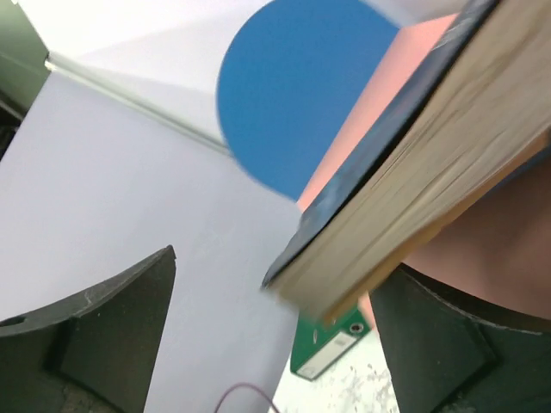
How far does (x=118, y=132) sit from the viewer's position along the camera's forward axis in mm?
913

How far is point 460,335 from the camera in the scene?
73 mm

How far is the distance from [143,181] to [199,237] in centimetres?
22.5

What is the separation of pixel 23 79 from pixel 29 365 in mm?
2598

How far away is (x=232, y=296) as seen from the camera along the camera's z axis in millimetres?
1036

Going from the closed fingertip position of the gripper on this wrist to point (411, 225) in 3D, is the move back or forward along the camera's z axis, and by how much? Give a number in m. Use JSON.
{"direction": "back", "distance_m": 0.048}

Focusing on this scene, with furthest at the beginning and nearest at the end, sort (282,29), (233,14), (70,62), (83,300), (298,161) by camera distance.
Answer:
(70,62), (233,14), (298,161), (282,29), (83,300)

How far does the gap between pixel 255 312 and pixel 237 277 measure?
0.130 m

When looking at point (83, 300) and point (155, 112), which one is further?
point (155, 112)

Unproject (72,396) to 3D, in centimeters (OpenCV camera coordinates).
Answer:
(-4.4, 4.2, 7.4)

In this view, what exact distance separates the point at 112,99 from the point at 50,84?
14.6cm

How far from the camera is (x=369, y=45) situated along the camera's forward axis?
0.315 meters

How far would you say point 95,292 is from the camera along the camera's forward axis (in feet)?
0.311

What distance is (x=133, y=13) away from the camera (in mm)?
525

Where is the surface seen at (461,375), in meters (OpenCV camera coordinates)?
(0.041, 0.037, 0.073)

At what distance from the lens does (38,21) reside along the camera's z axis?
0.685m

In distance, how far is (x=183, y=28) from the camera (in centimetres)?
51.1

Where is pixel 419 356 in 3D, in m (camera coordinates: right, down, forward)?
(0.041, 0.042, 0.094)

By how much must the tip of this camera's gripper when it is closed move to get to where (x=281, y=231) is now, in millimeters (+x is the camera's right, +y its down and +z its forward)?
(25, 56, 938)

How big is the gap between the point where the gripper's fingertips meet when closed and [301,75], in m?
0.223

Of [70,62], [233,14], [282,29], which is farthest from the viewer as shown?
[70,62]

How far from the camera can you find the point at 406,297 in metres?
0.103

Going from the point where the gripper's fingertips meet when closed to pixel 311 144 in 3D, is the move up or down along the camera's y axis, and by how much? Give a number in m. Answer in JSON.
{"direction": "up", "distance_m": 0.085}

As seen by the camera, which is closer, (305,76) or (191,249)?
(305,76)

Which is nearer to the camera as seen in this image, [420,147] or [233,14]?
[420,147]

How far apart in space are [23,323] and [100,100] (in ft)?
3.187

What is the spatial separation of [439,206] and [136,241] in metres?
0.952
